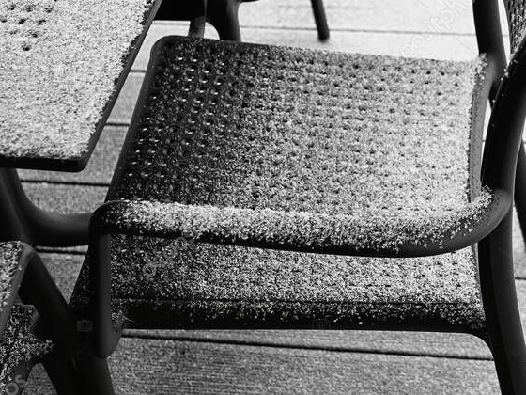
Before the grasp: does the chair seat at pixel x=301, y=187 fit within a 0.93 ft grip aperture?
No.
how big is the chair armrest at pixel x=270, y=238 lengthwise
Roughly 1.4 ft.
Would you say the chair seat at pixel x=301, y=187 or the chair armrest at pixel x=270, y=238 is farther from the camera?
The chair seat, by depth.
